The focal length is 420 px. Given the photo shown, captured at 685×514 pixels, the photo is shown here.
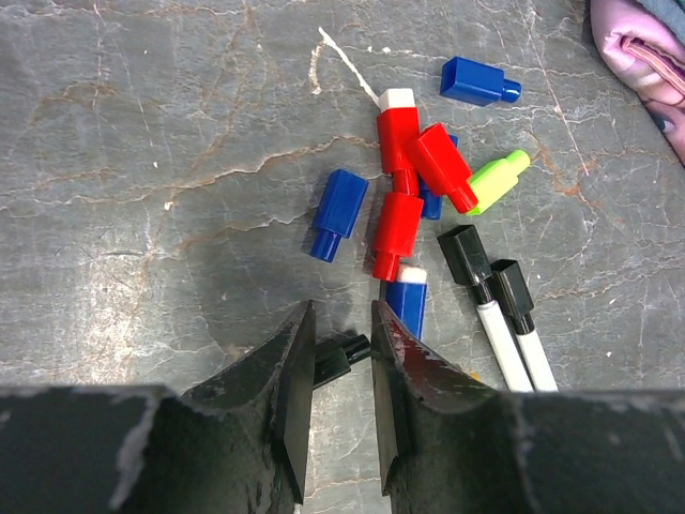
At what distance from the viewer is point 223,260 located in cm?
14.9

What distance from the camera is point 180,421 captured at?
0.036 metres

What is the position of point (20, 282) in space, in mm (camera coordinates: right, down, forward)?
(-103, 8, 130)

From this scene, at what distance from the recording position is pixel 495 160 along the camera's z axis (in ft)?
0.582

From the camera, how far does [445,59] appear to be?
0.175m

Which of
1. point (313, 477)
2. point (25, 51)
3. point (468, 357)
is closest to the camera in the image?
point (25, 51)

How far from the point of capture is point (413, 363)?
90 mm

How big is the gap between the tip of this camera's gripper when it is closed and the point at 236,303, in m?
0.039

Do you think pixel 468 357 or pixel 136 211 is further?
pixel 468 357

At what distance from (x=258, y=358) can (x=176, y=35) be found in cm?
11.5

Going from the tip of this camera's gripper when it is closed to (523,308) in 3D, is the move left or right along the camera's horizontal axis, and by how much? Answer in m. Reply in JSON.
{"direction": "right", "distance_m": 0.077}

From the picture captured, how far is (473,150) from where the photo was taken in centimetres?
18.1

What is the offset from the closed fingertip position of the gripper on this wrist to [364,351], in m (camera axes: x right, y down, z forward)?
(0.008, 0.017, 0.010)

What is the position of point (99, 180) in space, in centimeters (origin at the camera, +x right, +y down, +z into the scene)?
(-8.2, -2.5, 13.5)

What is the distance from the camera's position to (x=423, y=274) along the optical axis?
16.3cm

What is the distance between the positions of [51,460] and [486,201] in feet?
0.537

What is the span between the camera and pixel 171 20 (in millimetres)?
140

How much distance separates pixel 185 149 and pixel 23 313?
0.073 m

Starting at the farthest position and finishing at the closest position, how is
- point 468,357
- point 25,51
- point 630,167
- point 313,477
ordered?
point 630,167
point 468,357
point 313,477
point 25,51

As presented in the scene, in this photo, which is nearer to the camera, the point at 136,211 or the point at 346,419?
the point at 136,211

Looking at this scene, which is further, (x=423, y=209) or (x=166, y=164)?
(x=423, y=209)

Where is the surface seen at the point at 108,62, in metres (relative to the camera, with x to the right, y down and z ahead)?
(-0.079, -0.063, 0.135)

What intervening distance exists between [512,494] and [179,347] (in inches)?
5.31

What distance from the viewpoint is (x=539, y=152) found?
0.192 metres

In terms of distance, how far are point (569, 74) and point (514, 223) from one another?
78mm

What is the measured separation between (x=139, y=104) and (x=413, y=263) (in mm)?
116

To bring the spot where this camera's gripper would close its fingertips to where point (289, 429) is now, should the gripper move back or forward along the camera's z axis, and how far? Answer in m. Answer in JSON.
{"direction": "back", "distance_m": 0.072}
